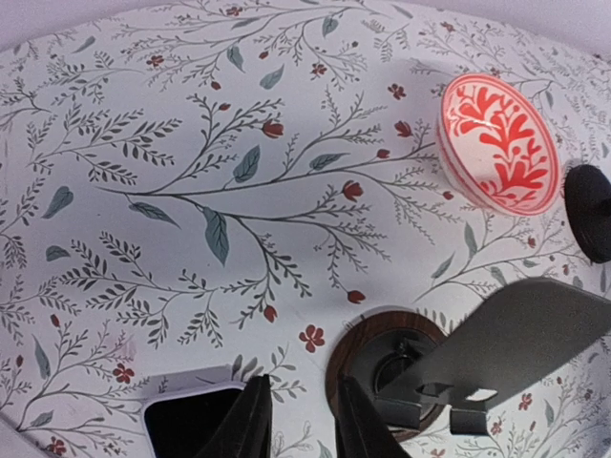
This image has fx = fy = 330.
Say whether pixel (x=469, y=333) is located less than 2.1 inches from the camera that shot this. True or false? False.
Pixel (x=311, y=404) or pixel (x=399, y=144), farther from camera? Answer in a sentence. That's pixel (x=399, y=144).
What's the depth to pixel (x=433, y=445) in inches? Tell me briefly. About 7.4 inches from the camera.
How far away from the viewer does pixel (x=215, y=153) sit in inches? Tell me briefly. Approximately 8.8 inches.
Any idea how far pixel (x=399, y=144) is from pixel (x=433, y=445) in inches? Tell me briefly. About 9.2 inches apart.
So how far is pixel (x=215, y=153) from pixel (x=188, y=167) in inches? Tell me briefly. approx 0.9 inches
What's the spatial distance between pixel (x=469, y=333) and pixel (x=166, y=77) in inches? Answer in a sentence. The distance is about 10.7 inches.
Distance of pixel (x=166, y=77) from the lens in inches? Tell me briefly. Looks like 9.3 inches.
